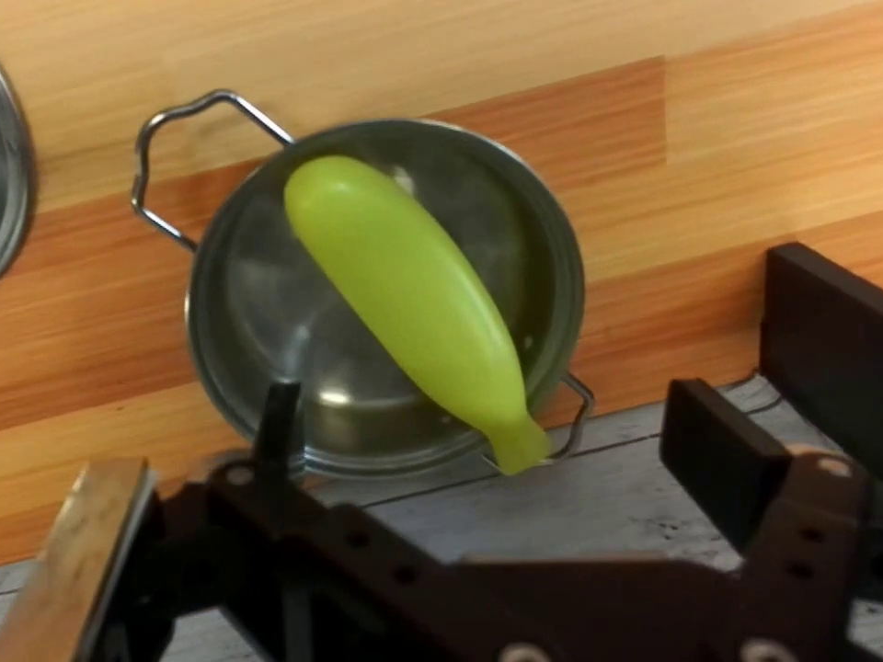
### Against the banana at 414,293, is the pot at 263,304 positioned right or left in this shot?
Left

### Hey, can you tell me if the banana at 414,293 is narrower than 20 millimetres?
No

